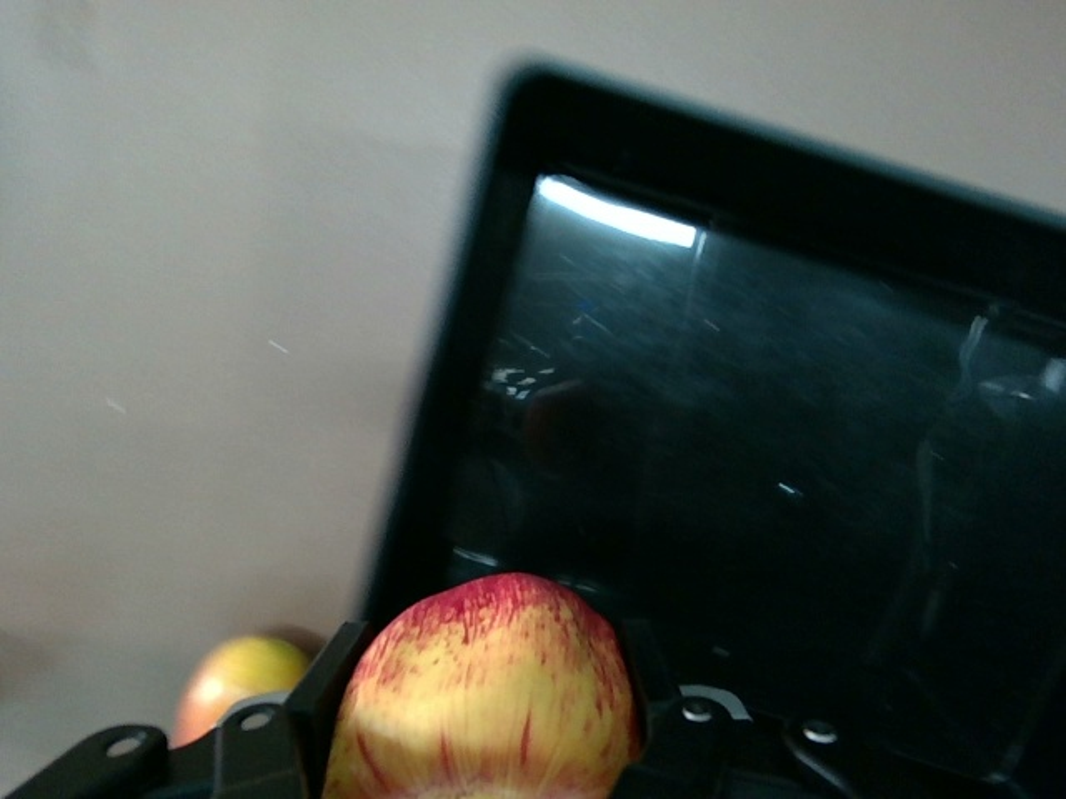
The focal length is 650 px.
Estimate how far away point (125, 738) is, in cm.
10.6
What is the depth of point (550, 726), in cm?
11.0
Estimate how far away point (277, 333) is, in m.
0.30
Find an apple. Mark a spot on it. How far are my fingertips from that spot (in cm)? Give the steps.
Where the fingertips would meet: at (497, 650), depth ≈ 16.4 cm
Apple: at (490, 691), depth ≈ 11.2 cm
Ahead = object depth − fingertip depth = 11.2 − 16.4 = -5.2 cm
Right of the fingertips ≈ 0.2 cm
Down from the fingertips ≈ -1.3 cm
Straight-line distance = √(ahead² + right² + down²) = √((-5.2)² + 0.2² + (-1.3)²) = 5.4 cm
